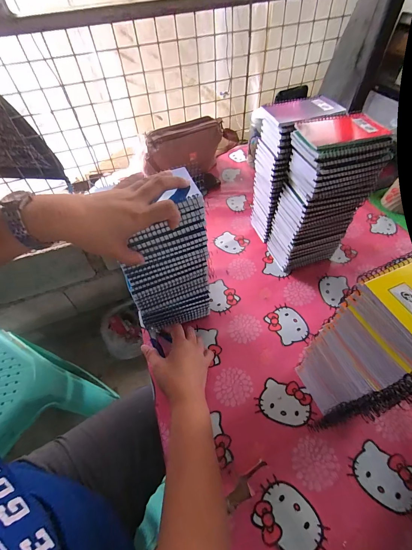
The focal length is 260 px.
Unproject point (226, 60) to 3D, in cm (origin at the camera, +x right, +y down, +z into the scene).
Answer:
(6.3, -65.6, 78.7)

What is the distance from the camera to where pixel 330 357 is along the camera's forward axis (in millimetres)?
334

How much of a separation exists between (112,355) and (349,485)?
3.490ft

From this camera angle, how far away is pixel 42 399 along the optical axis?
0.612 m

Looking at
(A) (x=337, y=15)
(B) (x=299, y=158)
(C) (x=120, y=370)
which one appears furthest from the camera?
(C) (x=120, y=370)

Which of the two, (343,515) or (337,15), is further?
(337,15)

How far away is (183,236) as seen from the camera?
0.368 m

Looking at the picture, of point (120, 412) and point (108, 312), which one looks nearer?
point (120, 412)

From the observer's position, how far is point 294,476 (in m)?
0.373

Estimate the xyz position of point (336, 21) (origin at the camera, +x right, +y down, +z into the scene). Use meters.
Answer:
(0.412, -0.800, 0.812)

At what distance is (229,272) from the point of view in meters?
0.607

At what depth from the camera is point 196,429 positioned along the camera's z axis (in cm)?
32.7

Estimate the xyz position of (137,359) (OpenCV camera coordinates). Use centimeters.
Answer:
(-32.2, 40.0, 121.5)

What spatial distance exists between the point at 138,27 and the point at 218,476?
963mm

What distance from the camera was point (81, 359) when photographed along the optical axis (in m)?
1.222

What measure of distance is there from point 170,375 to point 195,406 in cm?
5.7

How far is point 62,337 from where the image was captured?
4.115ft

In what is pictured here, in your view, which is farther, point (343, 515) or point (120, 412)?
point (120, 412)

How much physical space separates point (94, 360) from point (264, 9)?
4.715 ft

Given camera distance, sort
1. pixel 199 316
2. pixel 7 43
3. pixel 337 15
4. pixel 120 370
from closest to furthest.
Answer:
pixel 199 316 → pixel 7 43 → pixel 337 15 → pixel 120 370

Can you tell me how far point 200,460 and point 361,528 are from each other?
9.74 inches

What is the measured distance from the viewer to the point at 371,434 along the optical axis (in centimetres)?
40.4

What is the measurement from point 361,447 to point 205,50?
3.314 feet
